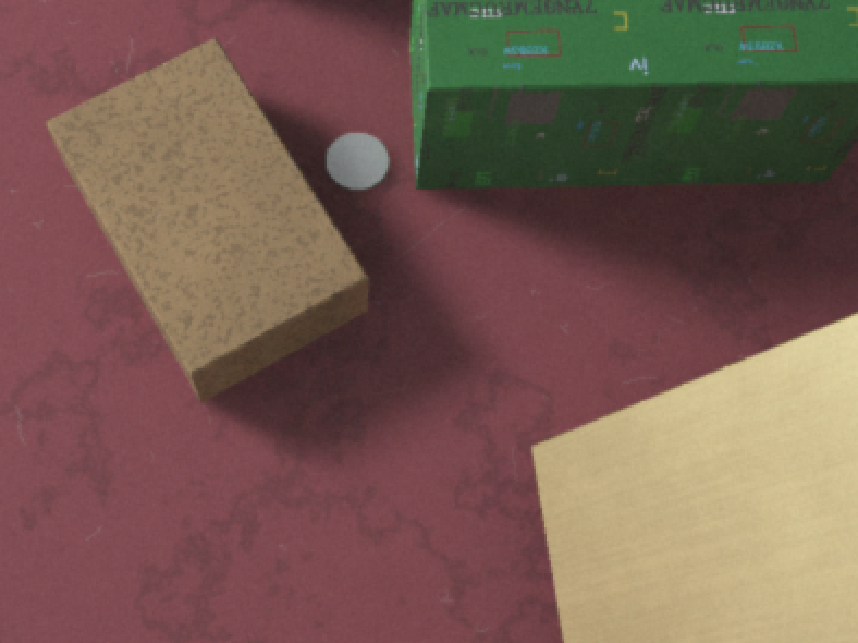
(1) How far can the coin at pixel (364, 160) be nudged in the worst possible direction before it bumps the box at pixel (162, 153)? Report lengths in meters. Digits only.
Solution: 0.014
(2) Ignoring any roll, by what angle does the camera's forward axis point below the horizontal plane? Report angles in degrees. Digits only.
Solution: 70
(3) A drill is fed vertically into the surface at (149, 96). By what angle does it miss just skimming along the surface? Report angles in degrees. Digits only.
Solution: 90
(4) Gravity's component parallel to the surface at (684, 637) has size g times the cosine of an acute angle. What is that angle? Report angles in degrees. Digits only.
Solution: 34
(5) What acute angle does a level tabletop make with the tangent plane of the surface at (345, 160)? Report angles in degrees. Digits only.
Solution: 0
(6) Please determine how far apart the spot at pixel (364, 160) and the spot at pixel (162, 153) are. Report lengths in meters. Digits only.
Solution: 0.072
